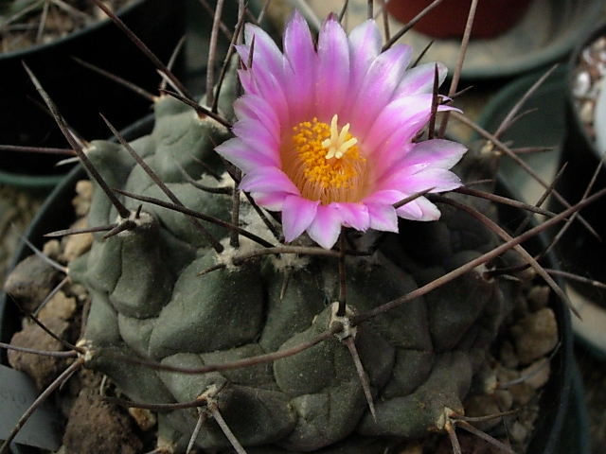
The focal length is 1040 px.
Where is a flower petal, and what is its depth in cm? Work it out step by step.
Location: (299, 67)
Edge pixels: (297, 9), (301, 120)
Apparent size = √((301 - 297)² + (120 - 9)²) = 111 px
True size ≈ 1.6 cm
Depth = focal length · true size / apparent size = 1040 · 1.6 / 111 = 15.0 cm
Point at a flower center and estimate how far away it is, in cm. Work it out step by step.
Location: (325, 162)
Edge pixels: (293, 130), (362, 198)
Apparent size = √((362 - 293)² + (198 - 130)²) = 97 px
True size ≈ 1.5 cm
Depth = focal length · true size / apparent size = 1040 · 1.5 / 97 = 16.1 cm
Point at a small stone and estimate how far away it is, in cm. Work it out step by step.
Location: (39, 342)
Edge pixels: (36, 386), (45, 320)
Apparent size = √((45 - 36)² + (386 - 320)²) = 67 px
True size ≈ 1.2 cm
Depth = focal length · true size / apparent size = 1040 · 1.2 / 67 = 18.6 cm
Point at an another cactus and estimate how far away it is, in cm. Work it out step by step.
Location: (277, 313)
Edge pixels: (77, 260), (474, 370)
Apparent size = √((474 - 77)² + (370 - 260)²) = 412 px
True size ≈ 6.5 cm
Depth = focal length · true size / apparent size = 1040 · 6.5 / 412 = 16.4 cm
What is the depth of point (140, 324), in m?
0.163
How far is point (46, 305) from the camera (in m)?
0.197
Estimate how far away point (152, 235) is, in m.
0.159
